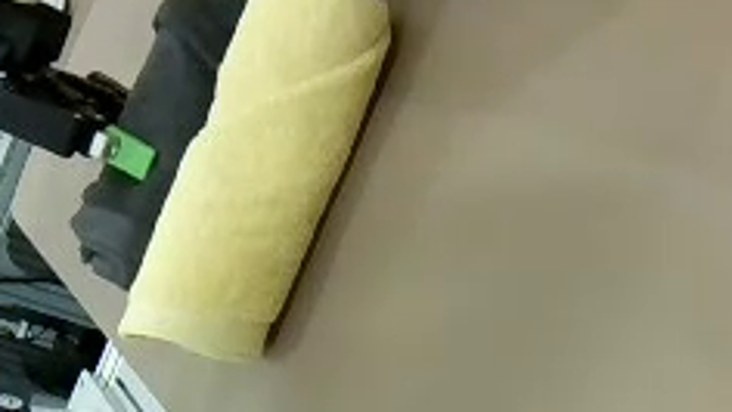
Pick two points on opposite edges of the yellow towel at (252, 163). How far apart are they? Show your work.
Physical span ≈ 7.5 cm
Edges: (194, 140), (326, 194)
Apparent span = √((326 - 194)² + (194 - 140)²) = 143 px
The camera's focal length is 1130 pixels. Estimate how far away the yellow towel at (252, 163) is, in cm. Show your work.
Depth = focal length · physical span / apparent span = 1130 · 7.5 / 143 = 59.3 cm
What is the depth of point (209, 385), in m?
0.66
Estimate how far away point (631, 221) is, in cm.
41.9
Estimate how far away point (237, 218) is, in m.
0.57
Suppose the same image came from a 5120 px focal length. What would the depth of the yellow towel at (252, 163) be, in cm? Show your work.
Depth = focal length · physical span / apparent span = 5120 · 7.5 / 143 = 268.5 cm
